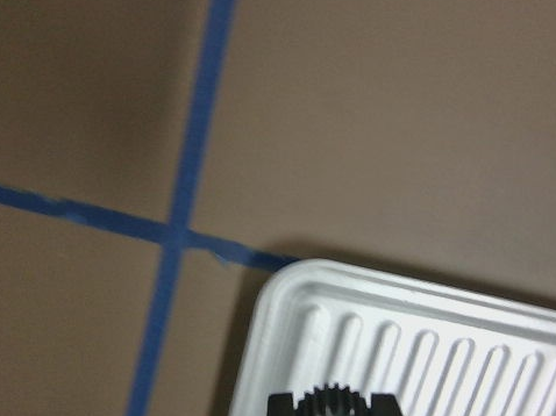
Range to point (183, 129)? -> Around 9.3 in.
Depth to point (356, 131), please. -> Around 9.6 in.
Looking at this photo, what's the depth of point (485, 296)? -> Around 10.3 in.
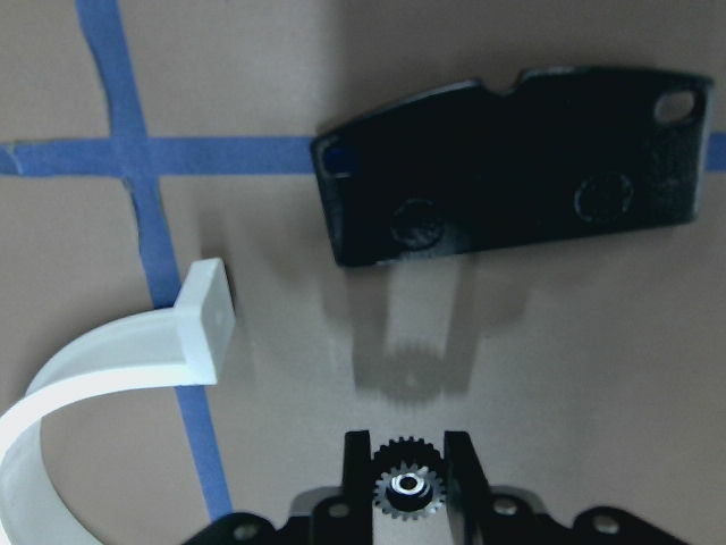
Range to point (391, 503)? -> Around 6.0 in.
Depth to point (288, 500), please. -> Around 7.7 in.
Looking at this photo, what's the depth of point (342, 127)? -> Around 4.7 in.
